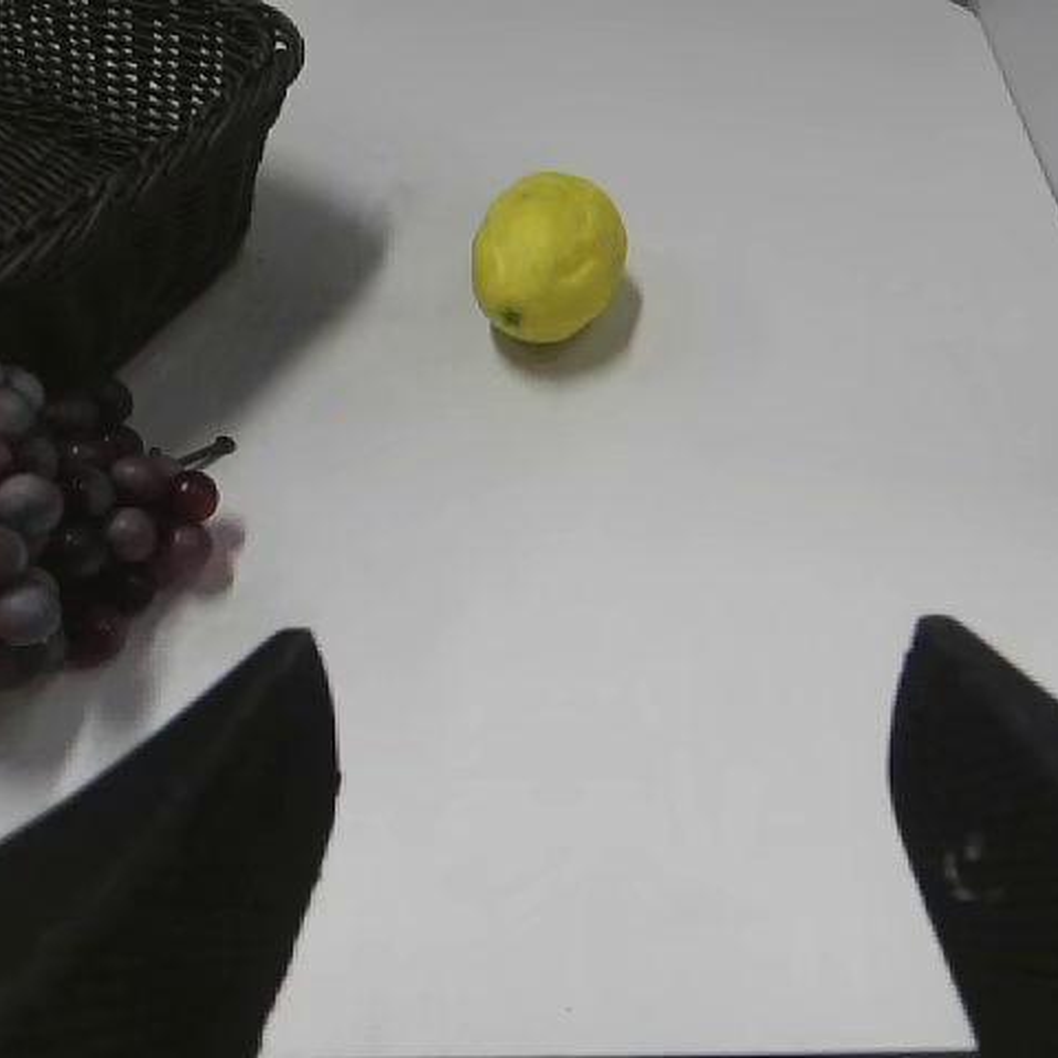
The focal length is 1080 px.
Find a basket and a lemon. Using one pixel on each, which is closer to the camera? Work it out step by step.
Basket: pixel (95, 131), depth ≈ 48.9 cm
Lemon: pixel (552, 241), depth ≈ 41.5 cm
Depths: 41.5 < 48.9
Closer: lemon
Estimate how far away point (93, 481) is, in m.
0.34
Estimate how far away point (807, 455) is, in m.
0.43
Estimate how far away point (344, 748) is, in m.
0.35
